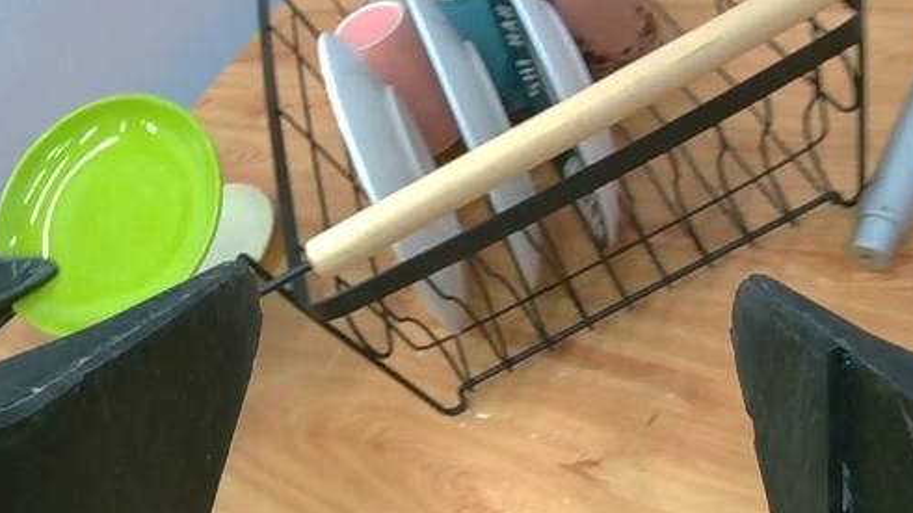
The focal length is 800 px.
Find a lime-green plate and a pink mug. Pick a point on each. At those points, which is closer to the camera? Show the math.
Lime-green plate: pixel (112, 192), depth ≈ 49.9 cm
Pink mug: pixel (382, 34), depth ≈ 56.1 cm
Compare the depths: 49.9 < 56.1
Closer: lime-green plate
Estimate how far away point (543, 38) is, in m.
0.410
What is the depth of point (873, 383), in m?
0.088
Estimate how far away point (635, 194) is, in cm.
54.9
